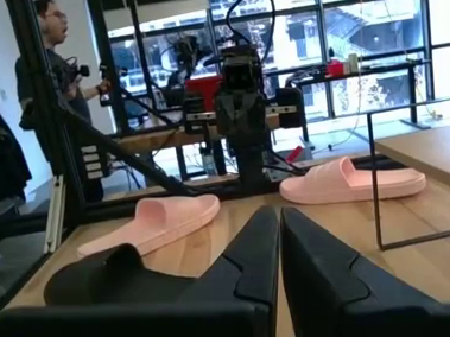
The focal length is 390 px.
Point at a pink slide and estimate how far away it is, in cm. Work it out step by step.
Position in the image: (171, 216)
Edge pixels: (78, 255), (214, 195)
Size in the image = √((214 − 78)² + (255 − 195)²) = 149 px
True size ≈ 24.1 cm
Distance = focal length × true size / size in the image = 390 × 24.1 / 149 = 63.1 cm
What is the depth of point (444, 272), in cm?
43.2
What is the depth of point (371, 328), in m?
0.052
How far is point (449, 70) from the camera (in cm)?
376.9
